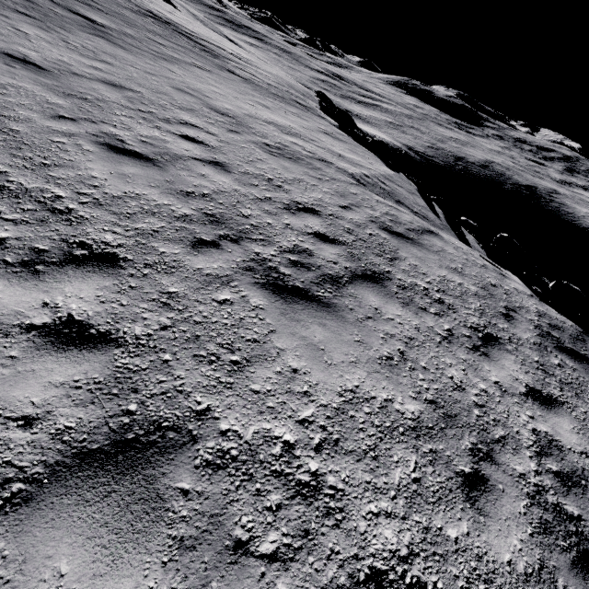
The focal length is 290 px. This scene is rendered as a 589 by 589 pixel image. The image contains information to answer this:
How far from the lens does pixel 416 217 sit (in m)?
9.70

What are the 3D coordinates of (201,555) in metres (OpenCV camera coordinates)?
(-0.58, 1.62, 1.83)

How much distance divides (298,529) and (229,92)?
1414cm

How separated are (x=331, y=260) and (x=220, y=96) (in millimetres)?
9536

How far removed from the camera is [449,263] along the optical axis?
22.3ft

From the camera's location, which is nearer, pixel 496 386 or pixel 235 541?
pixel 235 541

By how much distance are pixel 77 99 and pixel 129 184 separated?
3.57 m

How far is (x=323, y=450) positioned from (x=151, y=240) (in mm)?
3175

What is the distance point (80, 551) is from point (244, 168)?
6.56 meters

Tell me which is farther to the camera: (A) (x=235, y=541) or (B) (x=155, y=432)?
(B) (x=155, y=432)

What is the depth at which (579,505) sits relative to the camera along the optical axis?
10.1 feet

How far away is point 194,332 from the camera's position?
300 cm

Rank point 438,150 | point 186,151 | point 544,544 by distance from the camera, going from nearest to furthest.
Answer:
point 544,544 < point 186,151 < point 438,150

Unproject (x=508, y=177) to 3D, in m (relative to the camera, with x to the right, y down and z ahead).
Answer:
(57.04, -31.28, 78.50)

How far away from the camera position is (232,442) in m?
2.37

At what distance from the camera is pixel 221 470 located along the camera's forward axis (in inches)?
86.4

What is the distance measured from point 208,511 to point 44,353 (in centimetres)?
177

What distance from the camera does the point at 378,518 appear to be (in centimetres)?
233

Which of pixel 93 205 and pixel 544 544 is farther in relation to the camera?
pixel 93 205

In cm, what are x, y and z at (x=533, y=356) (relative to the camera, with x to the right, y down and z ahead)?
(406, 106, 501)

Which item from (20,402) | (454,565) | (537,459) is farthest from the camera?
(537,459)

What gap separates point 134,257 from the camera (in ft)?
11.4

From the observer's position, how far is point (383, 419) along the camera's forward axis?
3025 millimetres
